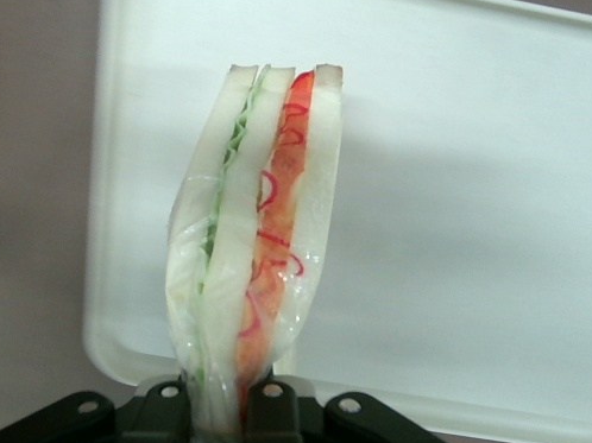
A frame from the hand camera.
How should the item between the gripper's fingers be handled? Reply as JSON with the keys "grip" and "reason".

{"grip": "gentle", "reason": "it is soft and could be squashed"}

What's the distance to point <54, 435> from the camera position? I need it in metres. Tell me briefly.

Looks like 0.098 metres.

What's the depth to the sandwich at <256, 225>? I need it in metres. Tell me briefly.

0.124 metres.

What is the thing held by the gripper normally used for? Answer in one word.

Eating

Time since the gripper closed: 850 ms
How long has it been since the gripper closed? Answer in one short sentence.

It has been 850 ms since the gripper closed.

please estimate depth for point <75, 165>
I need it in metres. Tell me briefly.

About 0.259 metres from the camera.

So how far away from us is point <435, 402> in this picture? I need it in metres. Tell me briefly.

0.326 metres from the camera.

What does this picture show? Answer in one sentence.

A black gripper is holding a sandwich in clear wrapping, with green and orange-red layers, over a white tray.

